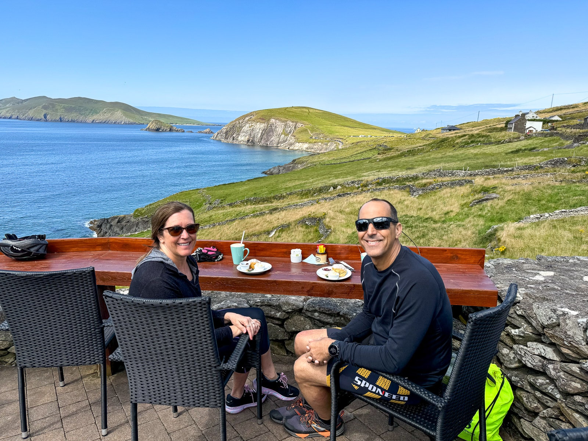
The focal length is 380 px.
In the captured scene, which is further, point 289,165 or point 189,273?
point 289,165

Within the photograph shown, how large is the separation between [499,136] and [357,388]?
56924mm

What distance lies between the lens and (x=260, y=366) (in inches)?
118

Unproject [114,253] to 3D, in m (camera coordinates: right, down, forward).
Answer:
(-2.10, 0.38, 4.49)

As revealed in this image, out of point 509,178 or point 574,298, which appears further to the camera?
point 509,178

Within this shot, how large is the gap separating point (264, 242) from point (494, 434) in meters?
2.78

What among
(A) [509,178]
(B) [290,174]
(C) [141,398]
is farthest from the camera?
(B) [290,174]

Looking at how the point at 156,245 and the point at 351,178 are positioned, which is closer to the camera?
the point at 156,245

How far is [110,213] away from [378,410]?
43743 millimetres

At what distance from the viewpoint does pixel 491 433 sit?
2891 mm

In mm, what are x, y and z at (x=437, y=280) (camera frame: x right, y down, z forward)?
(843, 355, 2254)

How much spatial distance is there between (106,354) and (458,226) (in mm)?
16917

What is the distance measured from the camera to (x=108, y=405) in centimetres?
335

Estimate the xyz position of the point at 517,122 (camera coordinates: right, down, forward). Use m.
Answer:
(33.30, -14.50, 57.03)

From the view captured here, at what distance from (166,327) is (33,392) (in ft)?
7.55

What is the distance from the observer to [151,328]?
2289 millimetres

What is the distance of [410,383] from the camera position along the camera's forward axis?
2.18 meters

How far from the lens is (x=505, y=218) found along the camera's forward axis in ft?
56.4

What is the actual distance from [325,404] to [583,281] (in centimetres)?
267

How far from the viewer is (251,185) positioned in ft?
159

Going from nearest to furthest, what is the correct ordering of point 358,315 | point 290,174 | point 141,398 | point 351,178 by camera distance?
point 141,398, point 358,315, point 351,178, point 290,174

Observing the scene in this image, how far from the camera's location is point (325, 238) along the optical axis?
20.7m

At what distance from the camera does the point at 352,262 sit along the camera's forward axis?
410cm
